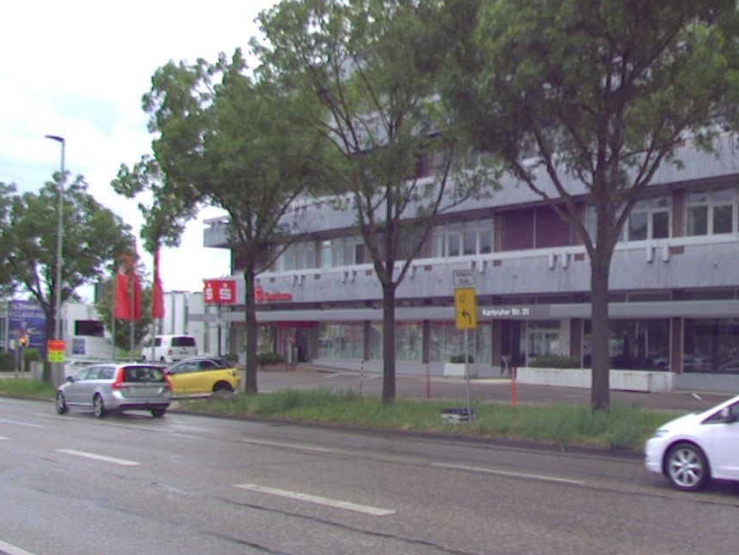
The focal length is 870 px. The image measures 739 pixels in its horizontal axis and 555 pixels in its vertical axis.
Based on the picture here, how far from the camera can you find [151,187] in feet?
86.3

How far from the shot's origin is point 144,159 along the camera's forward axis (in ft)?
85.2

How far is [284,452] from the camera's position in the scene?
51.7 feet

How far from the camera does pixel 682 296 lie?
1258 inches

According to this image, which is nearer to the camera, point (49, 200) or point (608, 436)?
point (608, 436)

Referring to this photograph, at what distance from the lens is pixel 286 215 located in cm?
2965

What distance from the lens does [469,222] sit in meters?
41.9

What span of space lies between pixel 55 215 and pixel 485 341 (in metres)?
20.0

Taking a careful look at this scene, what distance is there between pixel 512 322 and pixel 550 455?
21.4 m

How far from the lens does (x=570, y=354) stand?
36322 mm

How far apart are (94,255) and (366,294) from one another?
12.8 metres

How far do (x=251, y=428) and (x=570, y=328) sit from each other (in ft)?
55.9

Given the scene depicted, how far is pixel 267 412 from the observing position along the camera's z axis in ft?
79.8

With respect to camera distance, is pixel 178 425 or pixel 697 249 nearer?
pixel 178 425

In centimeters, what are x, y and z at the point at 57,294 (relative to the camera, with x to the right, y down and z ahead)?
(-1442, 86, 4449)

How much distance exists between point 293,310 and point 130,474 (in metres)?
41.4

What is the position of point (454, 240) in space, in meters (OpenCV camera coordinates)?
(4.23, -1.73, 42.83)

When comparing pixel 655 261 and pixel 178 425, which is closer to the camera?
pixel 178 425

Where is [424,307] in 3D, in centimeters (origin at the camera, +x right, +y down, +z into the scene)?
(287, 150, 4438)

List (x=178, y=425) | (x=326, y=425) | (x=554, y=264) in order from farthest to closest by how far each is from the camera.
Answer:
(x=554, y=264), (x=178, y=425), (x=326, y=425)

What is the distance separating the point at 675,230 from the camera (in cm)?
3881

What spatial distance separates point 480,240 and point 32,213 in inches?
755

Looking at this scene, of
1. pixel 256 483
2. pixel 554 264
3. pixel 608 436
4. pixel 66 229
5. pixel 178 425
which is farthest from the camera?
pixel 66 229
